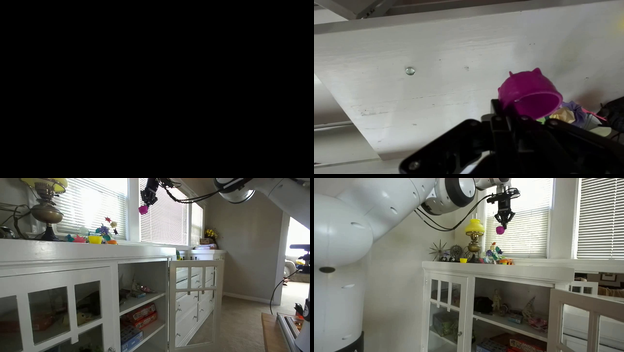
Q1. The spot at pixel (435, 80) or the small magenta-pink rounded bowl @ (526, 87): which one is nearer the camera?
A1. the small magenta-pink rounded bowl @ (526, 87)

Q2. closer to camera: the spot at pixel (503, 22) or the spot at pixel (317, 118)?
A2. the spot at pixel (503, 22)

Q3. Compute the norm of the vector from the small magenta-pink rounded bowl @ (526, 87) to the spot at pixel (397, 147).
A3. 53.3 cm

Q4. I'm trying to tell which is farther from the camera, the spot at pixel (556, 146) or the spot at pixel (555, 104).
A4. the spot at pixel (555, 104)

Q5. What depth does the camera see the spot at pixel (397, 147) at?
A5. 56.4 cm

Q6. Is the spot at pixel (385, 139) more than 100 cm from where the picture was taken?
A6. no

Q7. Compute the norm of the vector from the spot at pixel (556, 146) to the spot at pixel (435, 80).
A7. 35.0 cm

